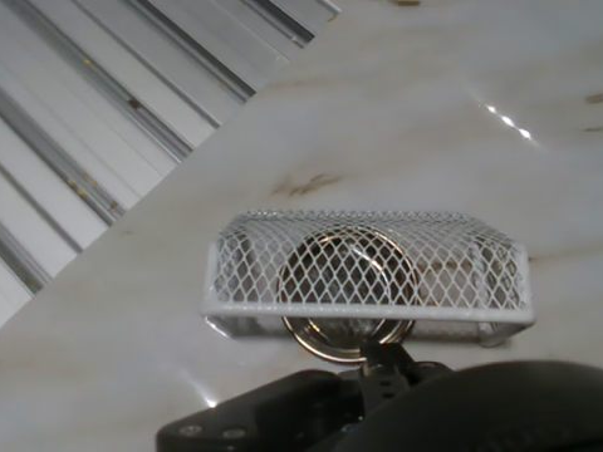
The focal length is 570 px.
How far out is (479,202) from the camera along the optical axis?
268mm

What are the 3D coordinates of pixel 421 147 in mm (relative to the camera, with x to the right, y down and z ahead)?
(58, -38, 278)

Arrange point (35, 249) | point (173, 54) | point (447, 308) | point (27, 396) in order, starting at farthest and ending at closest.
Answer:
point (173, 54) > point (35, 249) > point (27, 396) > point (447, 308)

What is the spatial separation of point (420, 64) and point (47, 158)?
19.5cm

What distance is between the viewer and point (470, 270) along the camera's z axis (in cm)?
25.1

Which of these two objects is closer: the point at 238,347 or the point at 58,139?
the point at 238,347

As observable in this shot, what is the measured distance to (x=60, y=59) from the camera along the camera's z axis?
0.992 feet

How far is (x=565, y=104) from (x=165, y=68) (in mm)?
203

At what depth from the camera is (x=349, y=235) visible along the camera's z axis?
0.817 feet

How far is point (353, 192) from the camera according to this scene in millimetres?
271

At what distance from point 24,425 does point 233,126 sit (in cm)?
16.5

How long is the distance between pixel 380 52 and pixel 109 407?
21.5 cm

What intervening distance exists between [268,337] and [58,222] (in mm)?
117

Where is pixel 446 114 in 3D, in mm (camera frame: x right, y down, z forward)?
(72, -55, 283)

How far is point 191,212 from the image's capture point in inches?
10.63

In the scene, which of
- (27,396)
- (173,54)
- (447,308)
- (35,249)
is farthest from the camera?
(173,54)

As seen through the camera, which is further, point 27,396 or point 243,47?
point 243,47

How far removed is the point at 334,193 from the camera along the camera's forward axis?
0.27 meters

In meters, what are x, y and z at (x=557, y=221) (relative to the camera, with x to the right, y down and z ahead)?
(0.117, -0.002, 0.264)

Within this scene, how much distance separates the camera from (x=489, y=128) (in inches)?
11.03

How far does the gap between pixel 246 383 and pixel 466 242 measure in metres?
0.11

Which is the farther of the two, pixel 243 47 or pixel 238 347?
pixel 243 47

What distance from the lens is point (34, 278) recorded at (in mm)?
263
